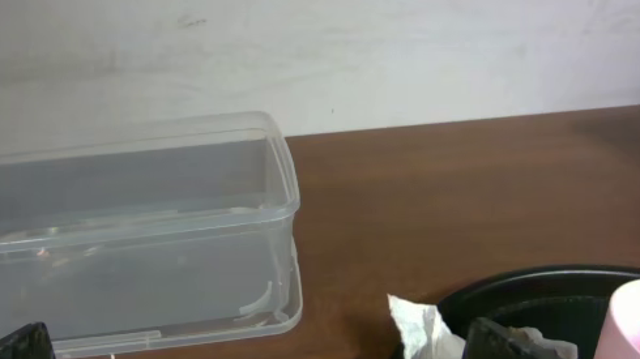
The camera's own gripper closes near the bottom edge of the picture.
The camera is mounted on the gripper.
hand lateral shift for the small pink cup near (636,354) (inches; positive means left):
-6
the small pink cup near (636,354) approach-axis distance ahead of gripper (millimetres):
62
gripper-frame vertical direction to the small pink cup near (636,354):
down
